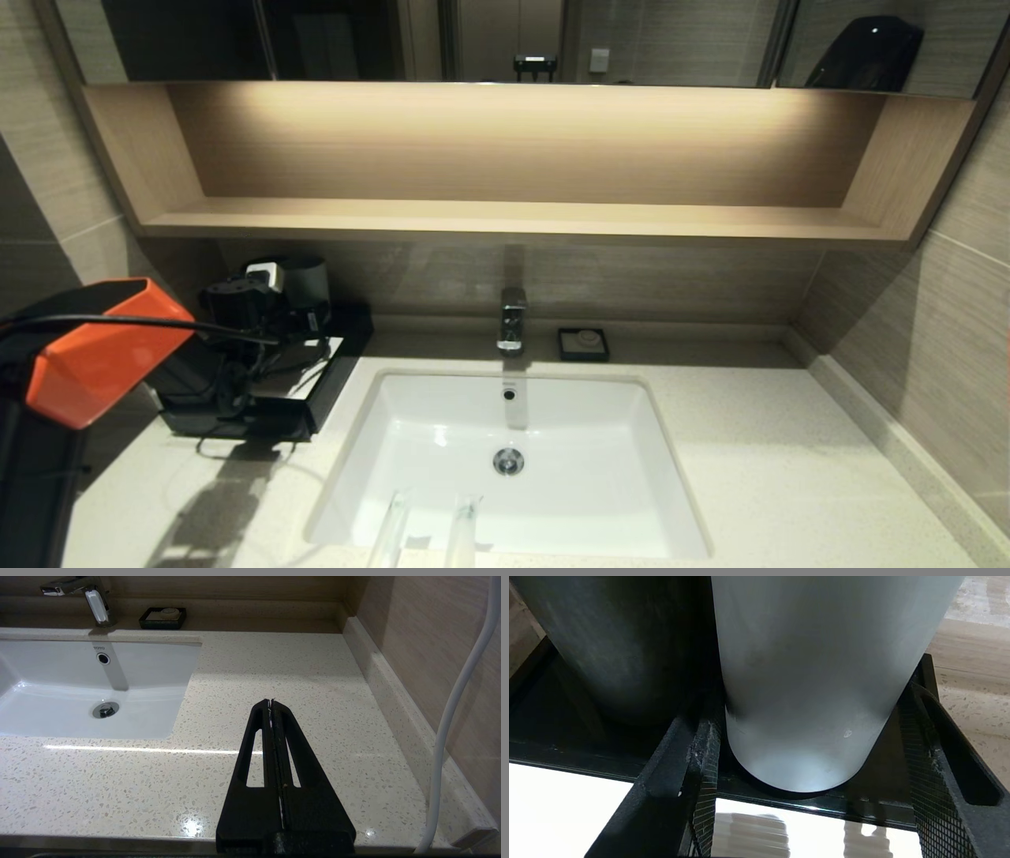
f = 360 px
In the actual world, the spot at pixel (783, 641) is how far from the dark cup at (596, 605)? Estimated: 2.5 inches.
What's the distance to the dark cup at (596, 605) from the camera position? Looks like 4.4 inches.
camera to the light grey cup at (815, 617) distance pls Its depth is about 3.0 inches.
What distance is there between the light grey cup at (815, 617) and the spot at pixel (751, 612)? I'd say 0.6 inches.
